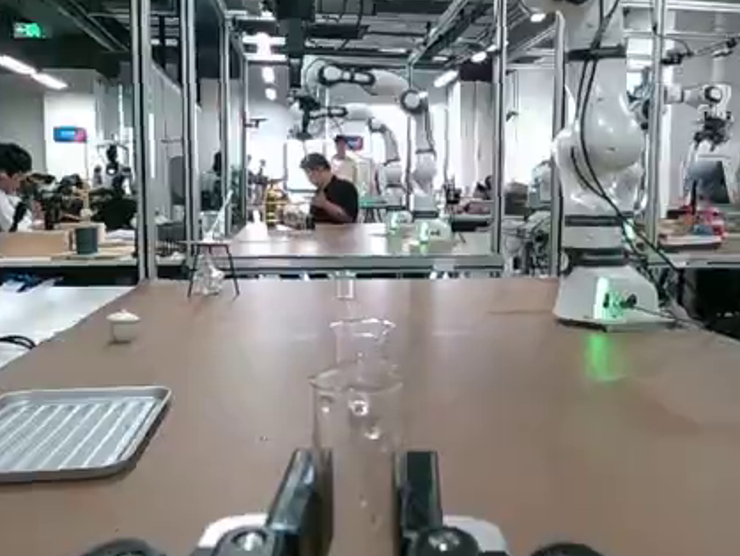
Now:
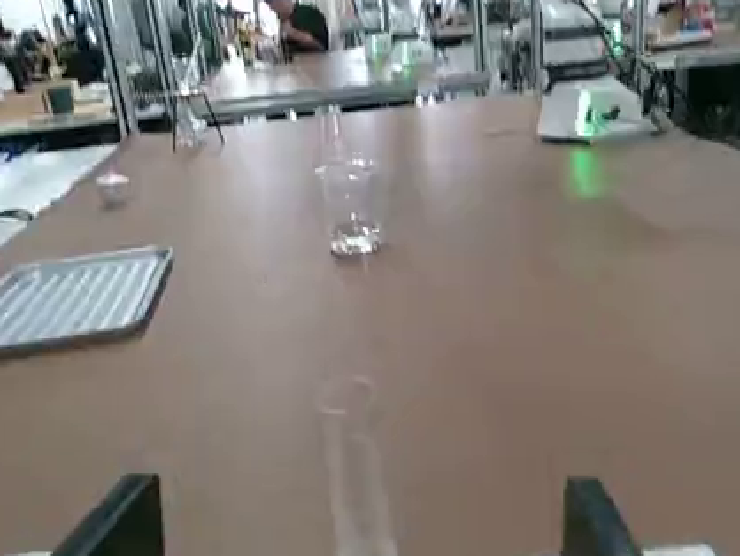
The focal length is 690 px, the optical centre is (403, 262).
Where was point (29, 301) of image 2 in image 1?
[11, 430]
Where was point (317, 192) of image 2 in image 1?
[329, 347]
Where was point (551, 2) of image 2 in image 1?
[573, 190]
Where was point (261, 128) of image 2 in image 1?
[276, 285]
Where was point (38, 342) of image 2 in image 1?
[11, 474]
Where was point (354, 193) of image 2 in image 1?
[368, 352]
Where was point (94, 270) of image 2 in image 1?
[86, 404]
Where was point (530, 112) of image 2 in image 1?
[545, 294]
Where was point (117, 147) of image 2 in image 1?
[132, 289]
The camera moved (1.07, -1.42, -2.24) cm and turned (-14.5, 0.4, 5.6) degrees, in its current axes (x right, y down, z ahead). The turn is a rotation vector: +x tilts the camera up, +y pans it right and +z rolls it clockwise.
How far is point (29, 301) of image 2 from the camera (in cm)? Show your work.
Same point in image 1: (11, 430)
Lens distortion: small
Corrected for the turn = (11, 430) rotated by (14.5, -0.4, -5.6) degrees = (28, 289)
Parallax in y = 289 - 301 = -12 px
Pixels from centre = 289 - 262 = 27 px
Depth = (focal length * move down - pixels from centre * move ahead) / parallax = (690 * (-1.42) - 27 * (-2.24)) / (-12) = (-979.8 - (-60.48)) / (-12) = -919.32 / (-12) = 76.6 cm
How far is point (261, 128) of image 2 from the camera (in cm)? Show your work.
Same point in image 1: (276, 285)
Lens distortion: small
Corrected for the turn = (276, 285) rotated by (14.5, -0.4, -5.6) degrees = (262, 121)
Parallax in y = 121 - 128 = -7 px, too small to triangulate
Estimated depth ≈ 180.1 cm
